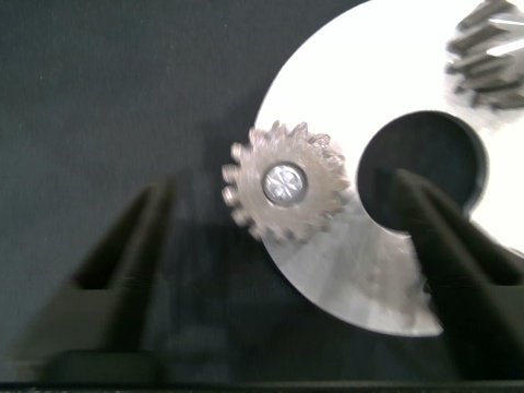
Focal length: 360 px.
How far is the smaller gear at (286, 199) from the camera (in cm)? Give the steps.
True span ≈ 3.8 cm
Opposite edges: (286, 127), (286, 239)
Span in pixels = 239 − 127 = 112 px
Depth = focal length × true span ÷ span in pixels = 360 × 3.8 ÷ 112 = 12.2 cm
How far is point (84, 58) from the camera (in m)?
0.15
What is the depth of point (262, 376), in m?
0.17
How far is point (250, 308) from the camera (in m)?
0.16
